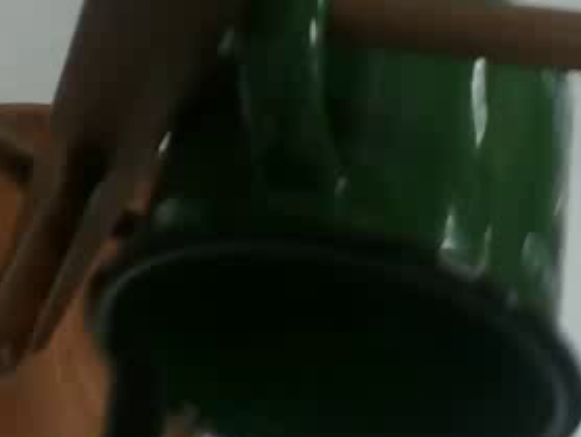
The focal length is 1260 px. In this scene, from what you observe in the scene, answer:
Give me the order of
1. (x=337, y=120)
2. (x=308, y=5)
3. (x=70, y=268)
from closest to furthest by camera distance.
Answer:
1. (x=308, y=5)
2. (x=337, y=120)
3. (x=70, y=268)

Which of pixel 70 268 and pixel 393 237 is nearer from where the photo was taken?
pixel 393 237

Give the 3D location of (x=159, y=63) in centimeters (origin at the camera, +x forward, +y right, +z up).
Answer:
(20.8, -2.2, 2.6)

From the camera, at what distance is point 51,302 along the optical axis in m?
0.25

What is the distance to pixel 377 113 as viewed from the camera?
0.22 meters

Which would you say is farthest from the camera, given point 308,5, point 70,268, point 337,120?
point 70,268

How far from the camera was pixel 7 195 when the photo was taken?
0.46m

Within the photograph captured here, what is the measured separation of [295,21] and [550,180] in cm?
6.7

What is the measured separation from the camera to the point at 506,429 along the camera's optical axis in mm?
243

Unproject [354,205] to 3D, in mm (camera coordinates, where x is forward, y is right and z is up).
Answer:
(209, 11, 2)

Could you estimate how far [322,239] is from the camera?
208 millimetres

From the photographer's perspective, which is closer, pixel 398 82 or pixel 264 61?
pixel 264 61

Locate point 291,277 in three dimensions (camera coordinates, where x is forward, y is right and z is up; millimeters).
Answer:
(261, 0, -12)

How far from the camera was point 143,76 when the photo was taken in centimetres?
21.4

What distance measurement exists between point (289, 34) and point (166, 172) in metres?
0.05

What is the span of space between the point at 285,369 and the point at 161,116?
6.4 cm

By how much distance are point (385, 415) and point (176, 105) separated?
0.08 metres

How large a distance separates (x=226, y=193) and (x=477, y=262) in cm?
4.4

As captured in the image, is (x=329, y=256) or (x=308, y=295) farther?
(x=308, y=295)

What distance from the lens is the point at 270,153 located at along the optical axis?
20.7 cm

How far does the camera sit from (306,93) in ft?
0.65

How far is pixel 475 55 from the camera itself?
0.19 m

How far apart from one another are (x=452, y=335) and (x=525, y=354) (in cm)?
2.8
